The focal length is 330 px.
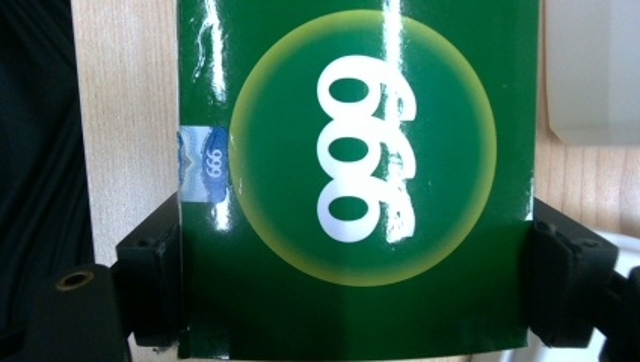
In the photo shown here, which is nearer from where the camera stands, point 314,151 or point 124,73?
point 314,151

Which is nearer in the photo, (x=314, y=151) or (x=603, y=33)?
(x=314, y=151)

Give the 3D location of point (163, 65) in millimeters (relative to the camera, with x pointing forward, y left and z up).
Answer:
(136, 65, 48)

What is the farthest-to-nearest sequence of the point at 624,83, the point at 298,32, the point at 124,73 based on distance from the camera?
the point at 124,73 > the point at 624,83 > the point at 298,32

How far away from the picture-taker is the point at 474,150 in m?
0.065

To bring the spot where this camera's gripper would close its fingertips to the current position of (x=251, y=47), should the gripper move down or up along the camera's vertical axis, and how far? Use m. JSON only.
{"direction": "up", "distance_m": 0.032}

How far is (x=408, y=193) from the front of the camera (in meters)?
0.065

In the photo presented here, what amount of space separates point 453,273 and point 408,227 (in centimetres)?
1.6

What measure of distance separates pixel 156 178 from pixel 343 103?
0.348 ft

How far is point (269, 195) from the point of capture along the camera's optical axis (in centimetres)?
6.5

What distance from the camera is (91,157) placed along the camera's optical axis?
0.137 meters

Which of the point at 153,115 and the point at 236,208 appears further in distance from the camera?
the point at 153,115

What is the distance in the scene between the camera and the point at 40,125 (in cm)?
21.6

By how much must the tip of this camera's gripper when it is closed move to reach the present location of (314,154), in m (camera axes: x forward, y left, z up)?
(-0.048, 0.010, 0.012)

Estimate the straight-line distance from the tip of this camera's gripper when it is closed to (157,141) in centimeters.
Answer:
8.4

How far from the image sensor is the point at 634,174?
151 millimetres

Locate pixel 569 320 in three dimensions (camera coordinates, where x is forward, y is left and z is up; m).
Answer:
(0.066, -0.051, -0.028)

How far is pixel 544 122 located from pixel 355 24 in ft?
0.415

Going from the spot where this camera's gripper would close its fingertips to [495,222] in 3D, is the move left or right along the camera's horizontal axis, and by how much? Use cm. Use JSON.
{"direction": "right", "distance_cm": 2.7}

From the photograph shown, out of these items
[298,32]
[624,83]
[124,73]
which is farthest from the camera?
[124,73]

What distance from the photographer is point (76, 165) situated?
0.222m

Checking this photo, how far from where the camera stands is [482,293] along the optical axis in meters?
0.068

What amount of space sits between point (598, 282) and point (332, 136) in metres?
0.059

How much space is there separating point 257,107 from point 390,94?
26 millimetres

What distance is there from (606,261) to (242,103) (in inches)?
3.00

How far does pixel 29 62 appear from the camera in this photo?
214mm

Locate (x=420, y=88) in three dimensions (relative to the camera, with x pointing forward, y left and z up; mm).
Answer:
(63, -20, 18)
